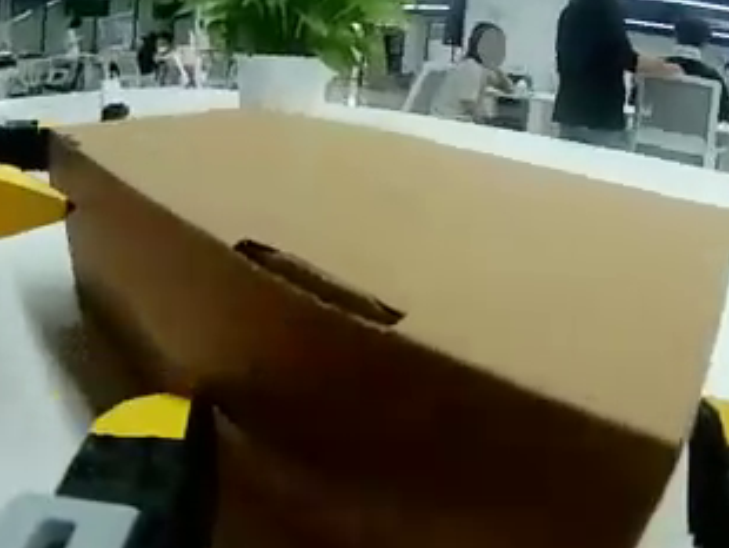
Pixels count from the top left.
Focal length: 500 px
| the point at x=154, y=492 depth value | 7.7 centimeters |
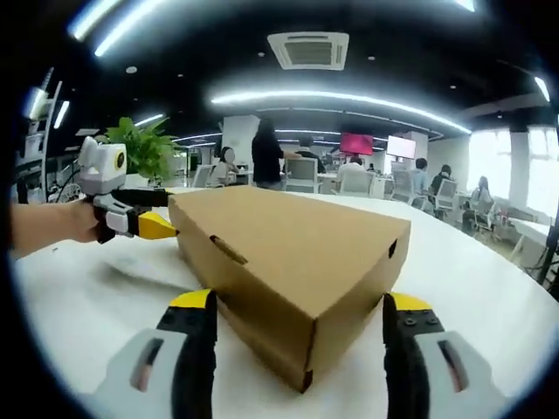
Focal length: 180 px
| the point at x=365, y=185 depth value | 223.2 centimeters |
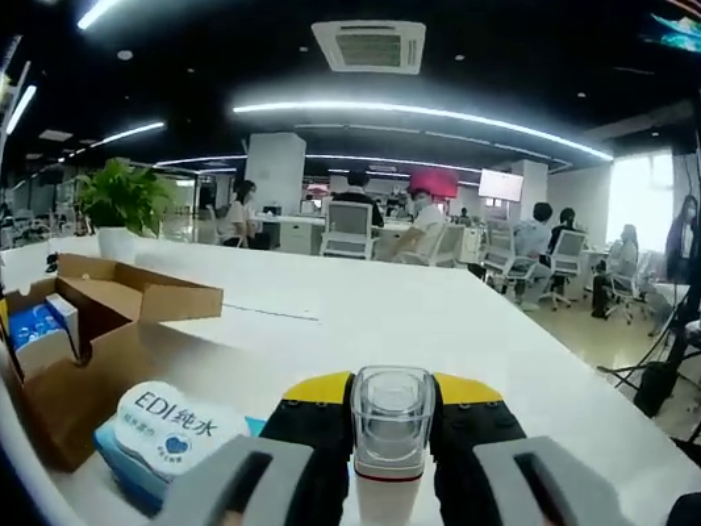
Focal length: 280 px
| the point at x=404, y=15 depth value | 152.3 centimeters |
